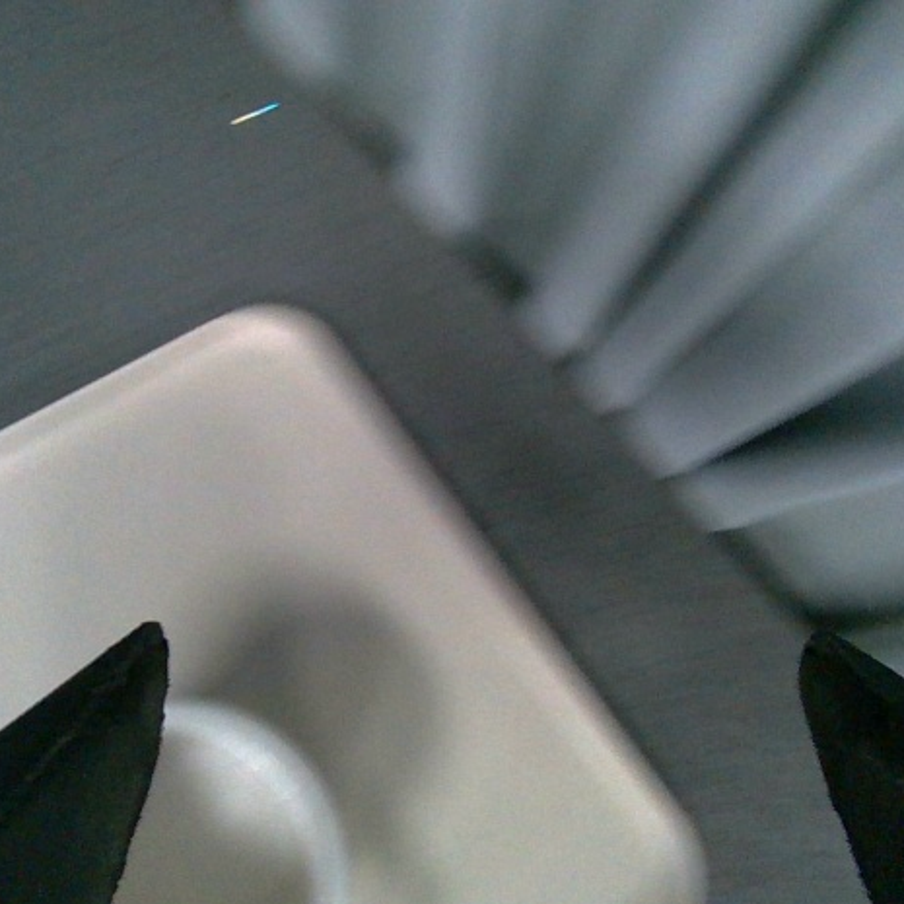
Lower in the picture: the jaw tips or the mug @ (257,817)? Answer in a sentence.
In the picture, the mug @ (257,817) appears lower than the jaw tips.

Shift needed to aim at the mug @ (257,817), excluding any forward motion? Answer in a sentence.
To center the mug @ (257,817) on the tool axis, the gripper moves 6.6 centimetres to the left and 16.8 centimetres down.

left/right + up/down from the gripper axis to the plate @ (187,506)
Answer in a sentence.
It's 10.1 centimetres to the left and 9.4 centimetres down in the gripper's frame.

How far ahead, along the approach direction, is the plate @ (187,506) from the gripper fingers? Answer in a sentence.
The forward offset of the plate @ (187,506) from the gripper's fingertips along the tool axis is 18.3 centimetres.

